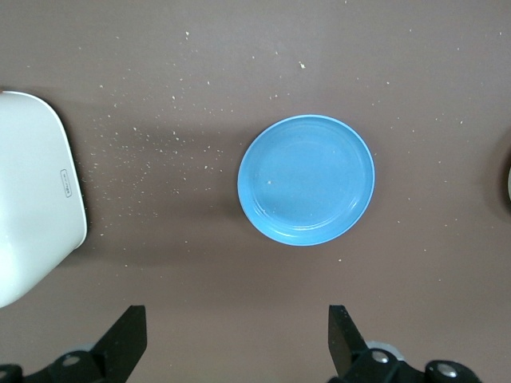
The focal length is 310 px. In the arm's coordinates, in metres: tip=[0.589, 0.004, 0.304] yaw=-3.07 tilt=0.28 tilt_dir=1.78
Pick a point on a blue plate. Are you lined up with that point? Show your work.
Blue plate: pixel (306, 179)
Spot straight below the gripper: (242, 165)
Offset right in the image ≈ 0.095 m
Offset up in the image ≈ -0.030 m
Image right, in the arm's axes = (cos(yaw), sin(yaw)) = (cos(-3.07), sin(-3.07)) = (-0.997, -0.072)
Image up, in the arm's axes = (-sin(yaw), cos(yaw)) = (0.072, -0.997)
Move = offset right × image right + offset up × image up = 0.095 × (-0.997, -0.072) + (-0.030) × (0.072, -0.997) = (-0.097, 0.023) m
New position = tip + move = (0.589, 0.004) + (-0.097, 0.023) = (0.492, 0.027) m
Length of the move = √((-0.097)² + 0.023²) = 0.100 m
Lined up (within 0.02 m)? 0.100 ≥ 0.02, so no
